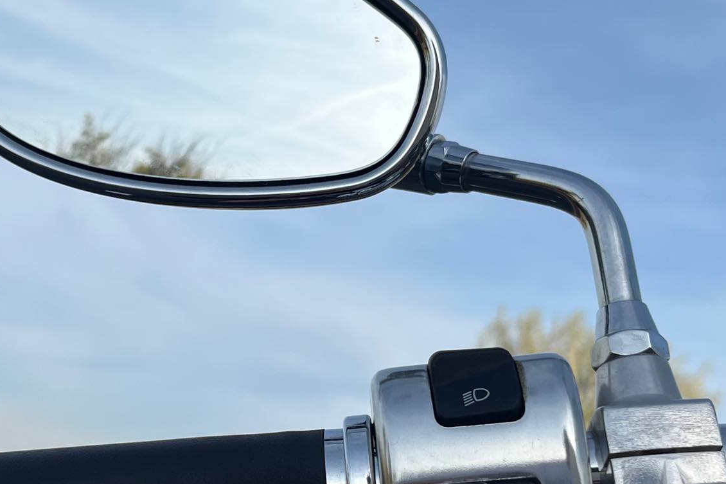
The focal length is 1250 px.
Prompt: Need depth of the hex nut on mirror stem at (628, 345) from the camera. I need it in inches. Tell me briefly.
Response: Looks like 12.4 inches.

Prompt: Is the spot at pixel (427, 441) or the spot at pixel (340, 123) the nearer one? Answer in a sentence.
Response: That's the spot at pixel (427, 441).

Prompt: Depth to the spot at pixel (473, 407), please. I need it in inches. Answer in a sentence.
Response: I'd say 10.9 inches.

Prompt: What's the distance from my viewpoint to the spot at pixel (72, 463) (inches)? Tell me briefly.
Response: 12.4 inches, roughly.

